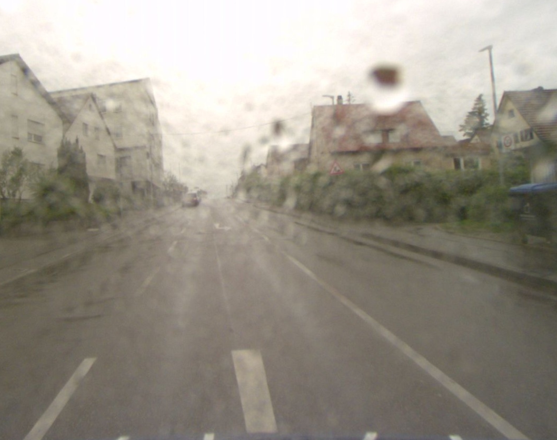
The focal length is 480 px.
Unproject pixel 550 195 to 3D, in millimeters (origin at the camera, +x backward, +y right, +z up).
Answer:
(-10355, 5218, 520)

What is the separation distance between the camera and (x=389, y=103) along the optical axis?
4865 cm

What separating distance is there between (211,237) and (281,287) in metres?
9.26

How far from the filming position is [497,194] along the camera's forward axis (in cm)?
1605

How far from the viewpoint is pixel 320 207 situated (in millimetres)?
28342

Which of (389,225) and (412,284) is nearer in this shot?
(412,284)

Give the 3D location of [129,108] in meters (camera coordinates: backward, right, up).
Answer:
(-56.76, -18.93, 13.81)

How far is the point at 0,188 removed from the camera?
863 inches

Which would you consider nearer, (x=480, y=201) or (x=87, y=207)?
(x=480, y=201)

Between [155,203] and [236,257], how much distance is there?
137ft

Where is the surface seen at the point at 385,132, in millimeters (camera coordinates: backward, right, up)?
(-44559, 9122, 7897)

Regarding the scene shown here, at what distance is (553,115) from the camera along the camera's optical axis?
160ft

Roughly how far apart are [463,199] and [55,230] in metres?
18.9

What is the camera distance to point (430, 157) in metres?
45.1

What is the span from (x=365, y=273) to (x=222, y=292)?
119 inches

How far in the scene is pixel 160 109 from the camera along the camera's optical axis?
7006 cm

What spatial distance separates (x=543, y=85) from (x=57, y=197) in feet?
156

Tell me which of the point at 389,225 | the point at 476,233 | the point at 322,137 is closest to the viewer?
the point at 476,233

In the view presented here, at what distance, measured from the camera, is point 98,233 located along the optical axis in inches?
827

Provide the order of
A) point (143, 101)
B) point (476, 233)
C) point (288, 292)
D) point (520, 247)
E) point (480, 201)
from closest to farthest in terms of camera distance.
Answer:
1. point (288, 292)
2. point (520, 247)
3. point (476, 233)
4. point (480, 201)
5. point (143, 101)

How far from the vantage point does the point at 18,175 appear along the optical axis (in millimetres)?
22945

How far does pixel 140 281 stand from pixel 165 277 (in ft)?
1.77

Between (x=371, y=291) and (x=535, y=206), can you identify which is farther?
(x=535, y=206)
